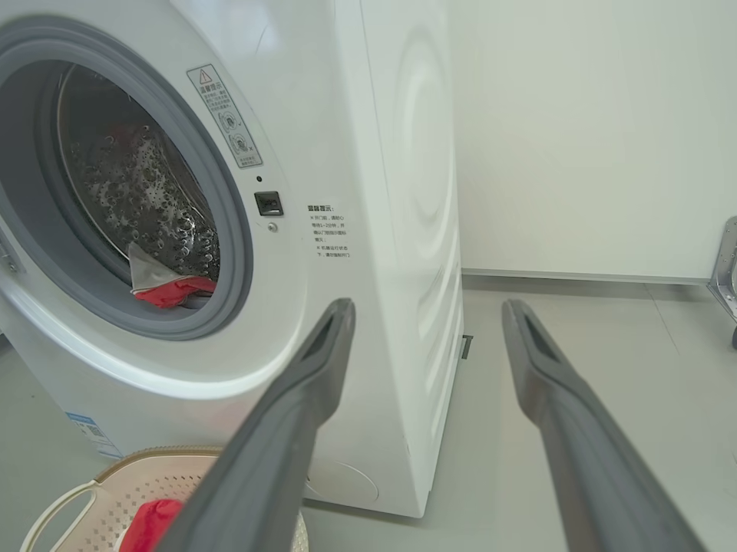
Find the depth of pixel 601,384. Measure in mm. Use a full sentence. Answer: Looking through the camera, pixel 601,384 is about 674 millimeters away.
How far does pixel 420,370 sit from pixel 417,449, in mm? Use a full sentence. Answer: Between pixel 417,449 and pixel 420,370, the distance is 100 millimeters.
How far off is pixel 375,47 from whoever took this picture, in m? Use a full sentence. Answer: The camera sees pixel 375,47 at a depth of 0.30 meters.
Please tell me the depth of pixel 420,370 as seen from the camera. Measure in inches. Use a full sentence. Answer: Pixel 420,370 is at a depth of 18 inches.
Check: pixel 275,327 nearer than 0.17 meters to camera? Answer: no
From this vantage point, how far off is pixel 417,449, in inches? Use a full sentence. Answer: Seen from the camera, pixel 417,449 lies at a depth of 18 inches.
